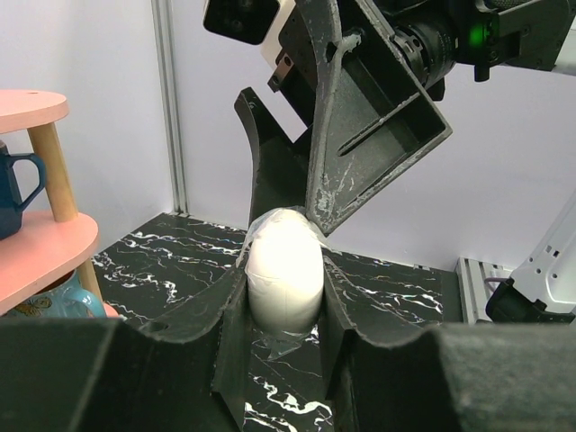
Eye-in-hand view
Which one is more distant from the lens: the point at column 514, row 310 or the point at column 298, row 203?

point at column 514, row 310

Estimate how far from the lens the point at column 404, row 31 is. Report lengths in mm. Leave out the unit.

224

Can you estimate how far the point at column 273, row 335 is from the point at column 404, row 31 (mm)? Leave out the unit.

210

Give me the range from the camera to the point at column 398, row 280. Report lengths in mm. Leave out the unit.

717

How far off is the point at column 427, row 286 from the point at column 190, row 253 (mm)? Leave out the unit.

503

